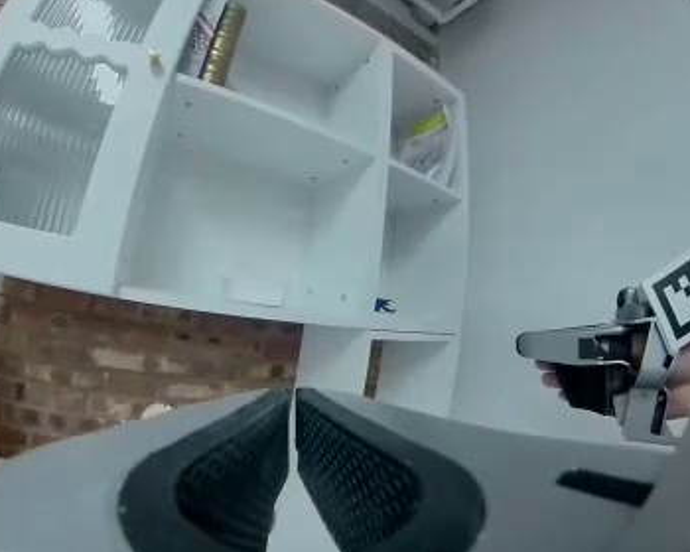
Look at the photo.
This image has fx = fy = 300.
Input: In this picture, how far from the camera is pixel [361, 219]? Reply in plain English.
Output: Pixel [361, 219] has a depth from the camera of 57 cm.
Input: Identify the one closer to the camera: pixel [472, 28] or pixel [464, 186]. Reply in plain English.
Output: Checking pixel [472, 28] against pixel [464, 186], the one with less depth is pixel [464, 186].
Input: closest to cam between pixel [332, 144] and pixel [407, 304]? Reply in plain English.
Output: Of pixel [332, 144] and pixel [407, 304], the camera is closer to pixel [332, 144].
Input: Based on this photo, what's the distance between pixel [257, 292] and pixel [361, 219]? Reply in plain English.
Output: The vector from pixel [257, 292] to pixel [361, 219] has a length of 24 cm.
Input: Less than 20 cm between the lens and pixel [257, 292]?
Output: Nope.
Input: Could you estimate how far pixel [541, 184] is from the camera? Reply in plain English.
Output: The distance between the camera and pixel [541, 184] comes out to 89 cm.
